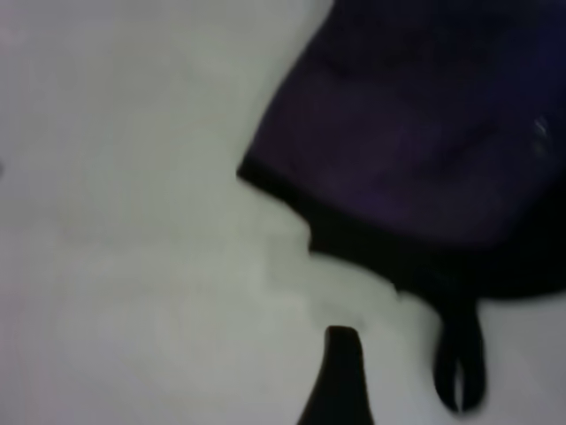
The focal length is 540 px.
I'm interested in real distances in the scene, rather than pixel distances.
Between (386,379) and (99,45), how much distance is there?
0.547 ft

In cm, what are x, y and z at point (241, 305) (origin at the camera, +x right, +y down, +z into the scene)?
(-1.4, 3.5, 21.3)

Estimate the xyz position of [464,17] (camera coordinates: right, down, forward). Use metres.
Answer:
(0.061, -0.066, 0.178)

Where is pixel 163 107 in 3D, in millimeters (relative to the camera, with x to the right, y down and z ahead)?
(-43, -41, 201)

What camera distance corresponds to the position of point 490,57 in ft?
0.588

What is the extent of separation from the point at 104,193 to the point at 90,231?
0.017 m

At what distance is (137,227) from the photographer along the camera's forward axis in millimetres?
211

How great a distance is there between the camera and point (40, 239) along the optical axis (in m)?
0.216

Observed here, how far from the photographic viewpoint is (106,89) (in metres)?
0.202

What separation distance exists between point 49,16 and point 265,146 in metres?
0.093

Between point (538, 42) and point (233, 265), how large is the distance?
0.430ft

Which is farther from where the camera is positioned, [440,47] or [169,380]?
[169,380]

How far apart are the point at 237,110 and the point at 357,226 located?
0.202 feet

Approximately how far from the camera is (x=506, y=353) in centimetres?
20.5

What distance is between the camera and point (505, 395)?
208 millimetres

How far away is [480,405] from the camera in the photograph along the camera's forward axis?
0.209 metres

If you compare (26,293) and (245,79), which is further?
(26,293)

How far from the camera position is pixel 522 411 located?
0.208 meters

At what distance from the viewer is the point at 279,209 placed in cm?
20.4

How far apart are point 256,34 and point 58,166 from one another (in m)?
0.091

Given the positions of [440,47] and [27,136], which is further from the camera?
[27,136]
